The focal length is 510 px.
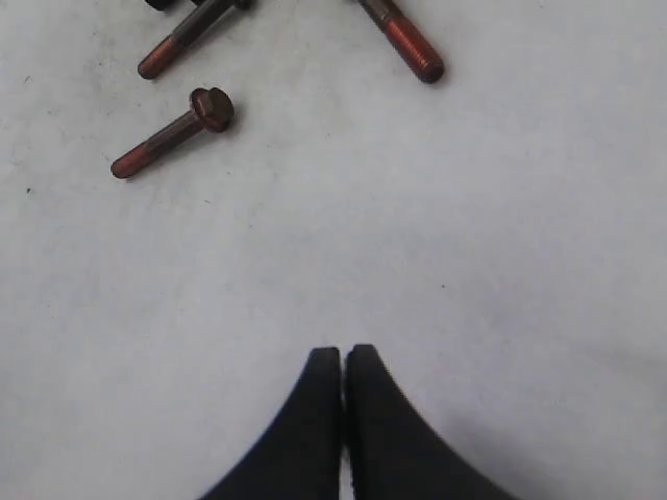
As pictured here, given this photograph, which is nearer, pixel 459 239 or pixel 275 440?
pixel 275 440

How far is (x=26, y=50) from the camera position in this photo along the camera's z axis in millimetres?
333

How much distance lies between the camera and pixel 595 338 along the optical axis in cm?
13.1

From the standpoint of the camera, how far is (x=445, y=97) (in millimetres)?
174

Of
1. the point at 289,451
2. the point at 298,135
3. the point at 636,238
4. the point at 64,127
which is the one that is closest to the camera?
the point at 289,451

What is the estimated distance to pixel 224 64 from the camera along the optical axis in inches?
9.24

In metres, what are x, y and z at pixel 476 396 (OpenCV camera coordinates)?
(0.037, 0.046, 0.139)

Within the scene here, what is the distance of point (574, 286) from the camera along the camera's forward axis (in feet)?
0.449

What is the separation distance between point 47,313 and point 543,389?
0.712 feet

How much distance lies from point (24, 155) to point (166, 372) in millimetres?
180

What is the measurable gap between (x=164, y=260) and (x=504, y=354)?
5.52 inches

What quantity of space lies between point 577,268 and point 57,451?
207 mm

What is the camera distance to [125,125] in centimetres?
25.7

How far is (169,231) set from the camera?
0.218 m

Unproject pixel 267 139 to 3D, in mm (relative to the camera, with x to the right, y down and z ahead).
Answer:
(-29, -36, 207)

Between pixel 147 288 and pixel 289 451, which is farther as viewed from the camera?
pixel 147 288

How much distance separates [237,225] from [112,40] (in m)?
0.160

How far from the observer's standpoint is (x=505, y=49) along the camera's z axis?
16.9cm

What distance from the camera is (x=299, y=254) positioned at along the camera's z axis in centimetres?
18.2

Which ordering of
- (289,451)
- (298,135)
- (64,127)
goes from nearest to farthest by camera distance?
1. (289,451)
2. (298,135)
3. (64,127)

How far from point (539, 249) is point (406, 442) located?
0.085 meters

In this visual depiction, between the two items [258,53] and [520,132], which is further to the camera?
[258,53]

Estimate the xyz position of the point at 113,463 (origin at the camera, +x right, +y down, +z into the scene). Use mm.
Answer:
(-84, 88, 193)
